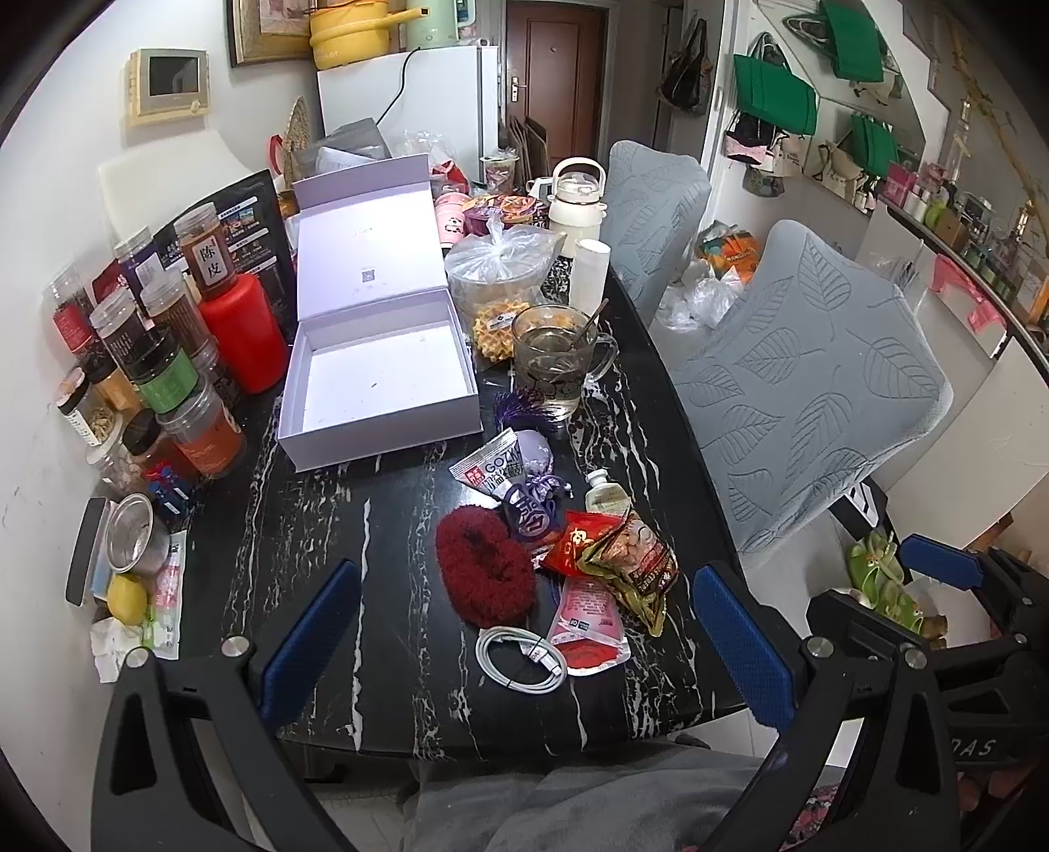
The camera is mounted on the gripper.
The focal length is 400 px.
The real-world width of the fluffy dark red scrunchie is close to 7.1cm.
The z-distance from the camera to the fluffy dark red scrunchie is 31.1cm.
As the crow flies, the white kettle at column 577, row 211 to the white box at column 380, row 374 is 44.3cm.
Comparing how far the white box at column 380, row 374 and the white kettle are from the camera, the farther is the white kettle.
